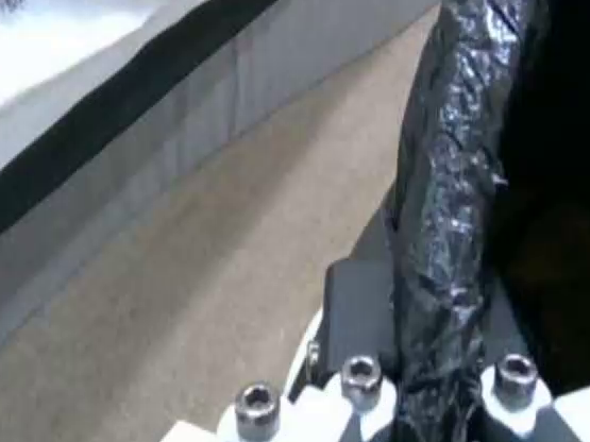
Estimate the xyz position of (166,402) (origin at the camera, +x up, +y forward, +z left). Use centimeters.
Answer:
(-15.0, 58.7, 14.0)

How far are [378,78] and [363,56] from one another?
0.191 feet

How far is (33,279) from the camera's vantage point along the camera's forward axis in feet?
2.037

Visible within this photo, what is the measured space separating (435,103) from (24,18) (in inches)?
12.03

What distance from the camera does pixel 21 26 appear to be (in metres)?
0.339

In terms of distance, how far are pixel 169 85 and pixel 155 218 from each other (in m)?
0.214

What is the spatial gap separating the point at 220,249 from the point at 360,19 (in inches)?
18.05

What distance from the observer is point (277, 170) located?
822 millimetres

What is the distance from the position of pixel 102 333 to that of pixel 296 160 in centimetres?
34.9

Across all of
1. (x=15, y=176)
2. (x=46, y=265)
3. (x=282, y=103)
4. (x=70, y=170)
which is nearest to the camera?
(x=15, y=176)

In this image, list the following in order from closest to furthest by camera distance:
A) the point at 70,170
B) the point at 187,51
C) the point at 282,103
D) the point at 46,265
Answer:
the point at 70,170 → the point at 187,51 → the point at 46,265 → the point at 282,103

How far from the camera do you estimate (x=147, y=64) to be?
49.7 centimetres

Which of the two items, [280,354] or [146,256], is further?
[146,256]

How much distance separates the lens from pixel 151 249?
714mm

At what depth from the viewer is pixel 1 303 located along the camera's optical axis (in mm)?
592

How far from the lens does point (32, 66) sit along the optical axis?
0.349 m

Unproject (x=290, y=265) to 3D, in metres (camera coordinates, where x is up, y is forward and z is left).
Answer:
(-0.045, 0.712, 0.003)

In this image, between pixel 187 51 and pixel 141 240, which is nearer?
pixel 187 51

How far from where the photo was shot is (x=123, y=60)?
44.2cm

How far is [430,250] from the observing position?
0.336 feet

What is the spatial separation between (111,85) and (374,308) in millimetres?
396

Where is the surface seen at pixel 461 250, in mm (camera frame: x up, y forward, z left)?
(-4, 102, -34)
